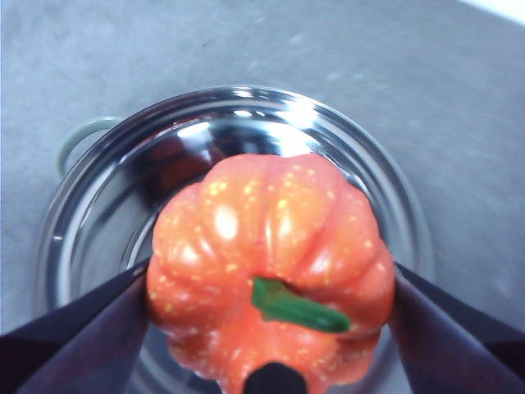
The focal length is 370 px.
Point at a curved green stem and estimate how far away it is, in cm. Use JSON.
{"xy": [277, 304], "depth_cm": 9.1}
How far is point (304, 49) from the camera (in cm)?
48.9
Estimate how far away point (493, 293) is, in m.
0.334
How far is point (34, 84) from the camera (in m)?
0.474
